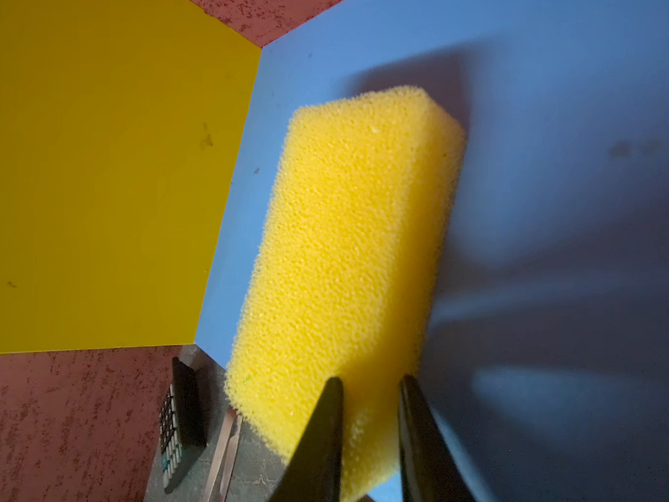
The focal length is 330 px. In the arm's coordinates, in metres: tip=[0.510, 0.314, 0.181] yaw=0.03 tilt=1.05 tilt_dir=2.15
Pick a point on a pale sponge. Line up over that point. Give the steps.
Pale sponge: pixel (335, 314)
Spot straight below the gripper: (362, 396)
Offset right in the image ≈ -0.003 m
Offset up in the image ≈ 0.021 m
Image right, in the arm's axes = (cos(yaw), sin(yaw)) = (cos(0.03), sin(0.03)) = (1.000, 0.030)
Image up, in the arm's axes = (-sin(yaw), cos(yaw)) = (-0.030, 1.000)
Move = offset right × image right + offset up × image up = -0.003 × (1.000, 0.030) + 0.021 × (-0.030, 1.000) = (-0.004, 0.021) m
Target = tip + move = (0.510, 0.314) + (-0.004, 0.021) = (0.506, 0.335) m
Length of the move = √((-0.004)² + 0.021²) = 0.021 m
Lined up already (within 0.02 m)? 0.021 ≥ 0.02, so no
